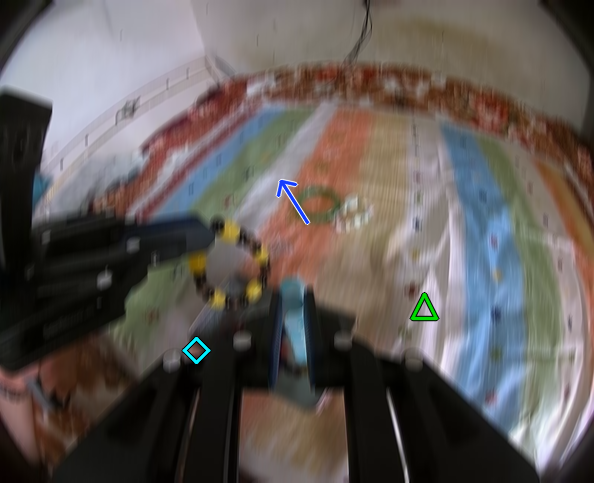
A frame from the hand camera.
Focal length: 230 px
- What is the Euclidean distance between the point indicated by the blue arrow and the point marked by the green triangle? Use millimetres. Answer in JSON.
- {"value_mm": 328}
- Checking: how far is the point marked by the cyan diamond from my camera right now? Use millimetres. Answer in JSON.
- {"value_mm": 242}
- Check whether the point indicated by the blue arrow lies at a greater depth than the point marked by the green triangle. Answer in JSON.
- {"value": true}
